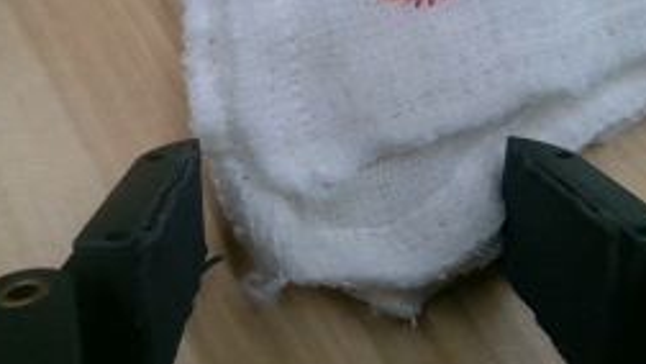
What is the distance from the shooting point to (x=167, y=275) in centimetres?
7.1

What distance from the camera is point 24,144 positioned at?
0.113 metres

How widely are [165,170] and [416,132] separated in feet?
0.130

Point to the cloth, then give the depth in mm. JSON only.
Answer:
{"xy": [378, 203], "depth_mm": 91}

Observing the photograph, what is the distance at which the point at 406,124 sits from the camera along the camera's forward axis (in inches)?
3.57

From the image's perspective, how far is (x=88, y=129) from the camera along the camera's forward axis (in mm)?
115

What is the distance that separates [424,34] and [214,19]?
0.038 metres

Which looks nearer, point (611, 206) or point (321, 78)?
point (611, 206)

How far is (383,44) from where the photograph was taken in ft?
0.329

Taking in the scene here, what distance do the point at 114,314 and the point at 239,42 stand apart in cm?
4.9

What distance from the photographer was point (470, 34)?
0.108 metres

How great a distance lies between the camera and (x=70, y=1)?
4.89 inches

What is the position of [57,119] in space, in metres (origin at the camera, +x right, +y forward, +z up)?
(-0.056, 0.115, 0.013)

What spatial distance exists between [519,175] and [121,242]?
58 millimetres

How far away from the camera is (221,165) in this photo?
0.093 m

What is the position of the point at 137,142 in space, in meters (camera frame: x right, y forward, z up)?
(-0.039, 0.115, 0.008)

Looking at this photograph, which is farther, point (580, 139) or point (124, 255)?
point (580, 139)

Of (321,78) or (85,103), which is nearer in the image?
(321,78)
